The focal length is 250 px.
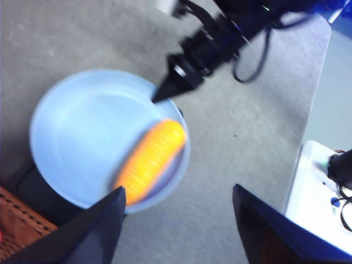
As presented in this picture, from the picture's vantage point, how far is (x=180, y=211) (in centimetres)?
39.5

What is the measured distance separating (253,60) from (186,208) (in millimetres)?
384

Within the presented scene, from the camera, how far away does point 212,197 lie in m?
0.418

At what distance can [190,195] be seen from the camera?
41.1 cm

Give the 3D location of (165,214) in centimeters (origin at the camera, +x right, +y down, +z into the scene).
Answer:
(-2.3, 12.8, 38.7)

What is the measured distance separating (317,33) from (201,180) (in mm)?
557

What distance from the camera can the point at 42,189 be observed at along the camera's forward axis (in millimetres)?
357

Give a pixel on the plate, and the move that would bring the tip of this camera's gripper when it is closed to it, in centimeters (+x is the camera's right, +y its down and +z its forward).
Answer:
(83, 126), offset (-14.6, -3.8, 25.3)

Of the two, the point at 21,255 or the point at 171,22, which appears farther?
the point at 171,22

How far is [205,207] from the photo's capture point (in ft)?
1.339

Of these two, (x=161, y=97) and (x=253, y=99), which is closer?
(x=161, y=97)

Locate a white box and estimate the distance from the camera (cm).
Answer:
(319, 192), 46.1 cm

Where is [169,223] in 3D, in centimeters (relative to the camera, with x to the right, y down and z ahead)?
(-1.7, 14.1, 38.3)

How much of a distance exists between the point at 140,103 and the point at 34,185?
7.85 inches

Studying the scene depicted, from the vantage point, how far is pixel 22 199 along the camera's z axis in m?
0.347

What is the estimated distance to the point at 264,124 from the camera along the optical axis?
1.678ft

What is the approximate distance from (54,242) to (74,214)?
309mm

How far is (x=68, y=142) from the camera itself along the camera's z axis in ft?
1.199
